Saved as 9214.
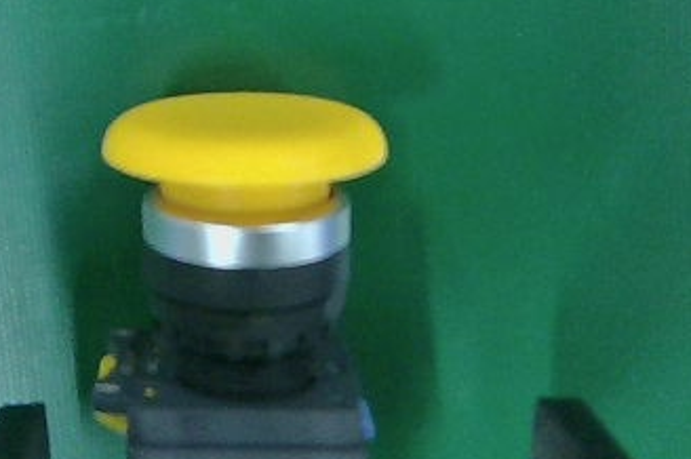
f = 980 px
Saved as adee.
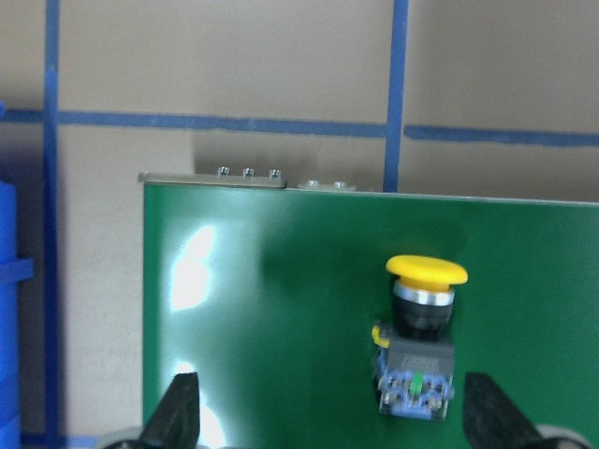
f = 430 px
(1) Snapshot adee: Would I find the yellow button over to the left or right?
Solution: right
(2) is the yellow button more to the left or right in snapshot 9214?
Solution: left
